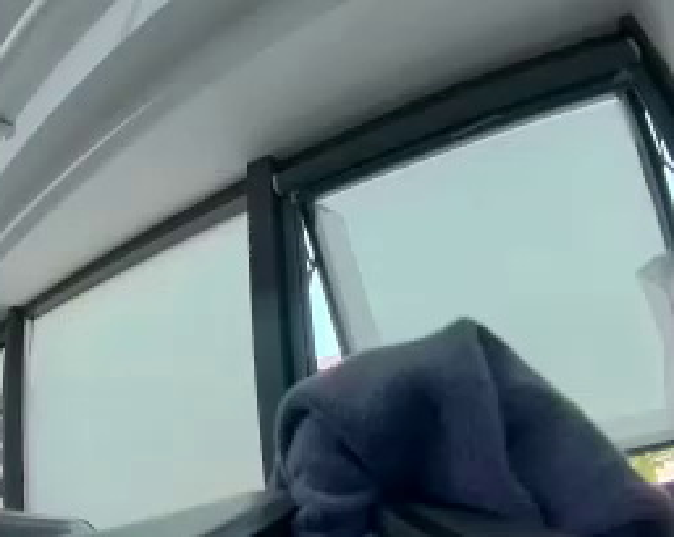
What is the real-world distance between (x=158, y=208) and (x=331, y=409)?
45.90 inches

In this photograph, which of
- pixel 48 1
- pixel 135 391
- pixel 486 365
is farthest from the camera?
pixel 135 391

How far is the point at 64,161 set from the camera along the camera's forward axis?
40.21 inches

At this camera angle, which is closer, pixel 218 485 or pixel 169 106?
pixel 169 106

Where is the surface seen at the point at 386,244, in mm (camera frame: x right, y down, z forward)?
(120, -58, 951)

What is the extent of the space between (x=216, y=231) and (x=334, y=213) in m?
0.395

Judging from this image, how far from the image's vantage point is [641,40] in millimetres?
599

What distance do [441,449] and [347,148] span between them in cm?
82.7

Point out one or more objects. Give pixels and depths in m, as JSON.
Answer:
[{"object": "cloth", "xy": [478, 433], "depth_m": 0.078}]

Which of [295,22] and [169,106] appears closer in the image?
[295,22]

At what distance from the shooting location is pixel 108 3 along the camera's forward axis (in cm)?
70.3

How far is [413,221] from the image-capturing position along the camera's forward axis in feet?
3.034

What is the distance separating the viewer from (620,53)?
2.018 ft

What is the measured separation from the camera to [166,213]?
1.147m

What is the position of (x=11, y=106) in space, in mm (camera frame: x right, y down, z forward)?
(-873, -450, 864)

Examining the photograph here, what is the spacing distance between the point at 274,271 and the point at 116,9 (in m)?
0.683

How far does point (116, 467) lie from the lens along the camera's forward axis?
1195mm

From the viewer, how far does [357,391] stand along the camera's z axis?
0.092 meters
